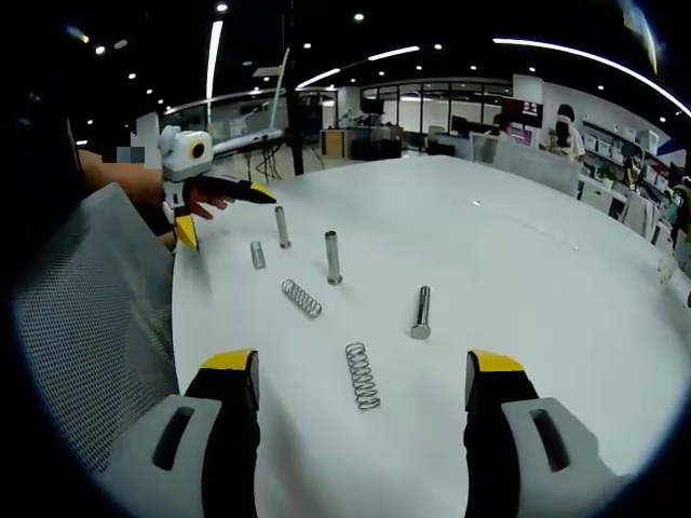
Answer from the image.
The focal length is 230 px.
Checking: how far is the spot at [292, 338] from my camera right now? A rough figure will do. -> About 19 cm
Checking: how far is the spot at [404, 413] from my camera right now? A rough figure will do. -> About 12 cm
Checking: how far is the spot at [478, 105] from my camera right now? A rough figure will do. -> About 374 cm
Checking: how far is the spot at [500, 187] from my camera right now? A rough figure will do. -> About 62 cm
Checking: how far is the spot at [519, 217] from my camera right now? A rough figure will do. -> About 40 cm
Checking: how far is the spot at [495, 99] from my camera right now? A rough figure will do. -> About 339 cm
